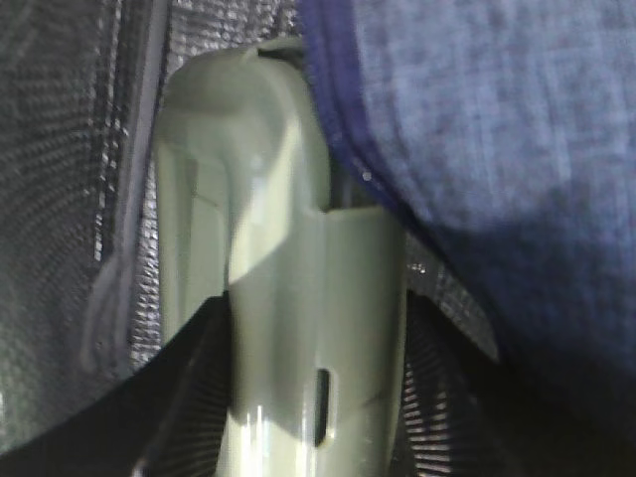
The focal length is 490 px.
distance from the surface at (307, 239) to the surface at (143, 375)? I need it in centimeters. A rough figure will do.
4 cm.

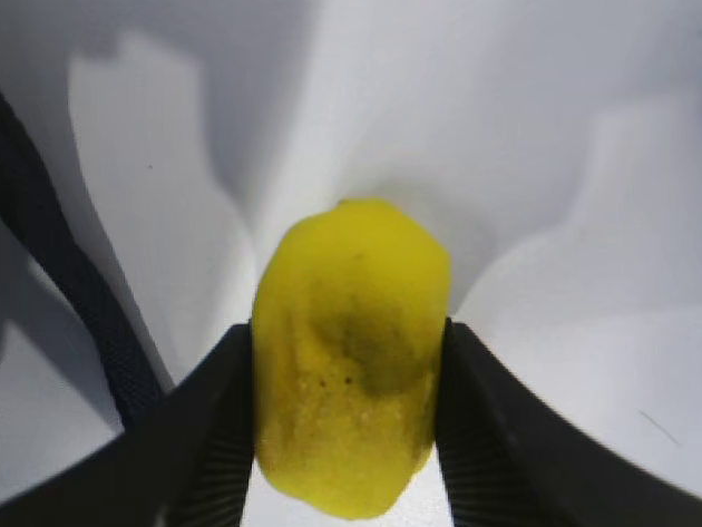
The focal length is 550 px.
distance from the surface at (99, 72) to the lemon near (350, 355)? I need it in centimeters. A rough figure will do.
9 cm.

